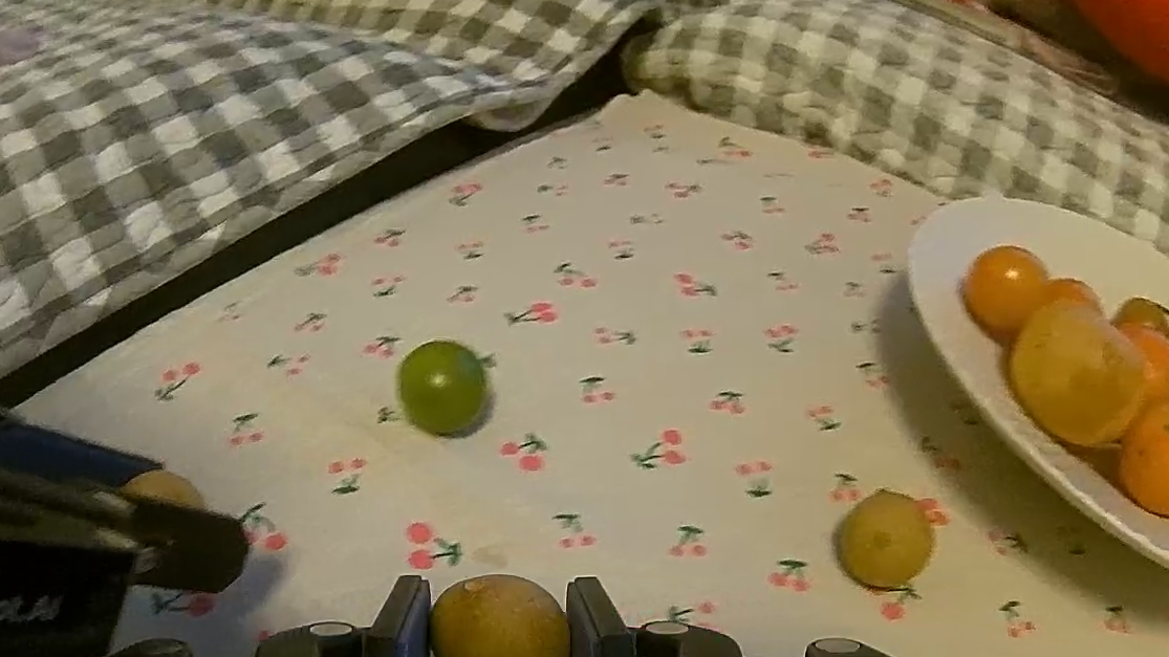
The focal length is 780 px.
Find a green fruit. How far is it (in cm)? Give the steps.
Pixel: (441, 377)
Edges: (442, 341), (442, 435)
Size in pixels = 435 - 341 = 94 px
Physical size ≈ 2.8 cm
Depth = focal length · physical size / size in pixels = 780 · 2.8 / 94 = 23.2 cm
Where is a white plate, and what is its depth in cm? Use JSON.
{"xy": [1123, 268], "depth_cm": 26.2}
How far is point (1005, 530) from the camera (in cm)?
20.8
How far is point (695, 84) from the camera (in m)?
0.405
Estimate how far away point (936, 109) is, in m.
0.343
